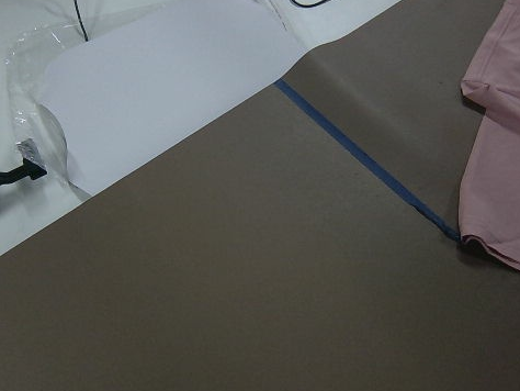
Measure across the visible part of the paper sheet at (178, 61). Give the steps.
Actual span ≈ 33.6 cm
Edge pixels: (65, 132), (266, 7)
Span in pixels = √((266 - 65)² + (132 - 7)²) = 237 px
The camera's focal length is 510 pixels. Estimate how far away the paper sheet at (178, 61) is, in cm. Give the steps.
Distance from the camera = focal length · actual span / span in pixels = 510 · 33.6 / 237 = 72.3 cm
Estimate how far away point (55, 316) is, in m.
0.438
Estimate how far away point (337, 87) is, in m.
0.528
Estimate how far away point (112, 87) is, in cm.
70.2
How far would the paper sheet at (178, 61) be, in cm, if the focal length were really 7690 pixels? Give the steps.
Distance from the camera = focal length · actual span / span in pixels = 7690 · 33.6 / 237 = 1090.2 cm
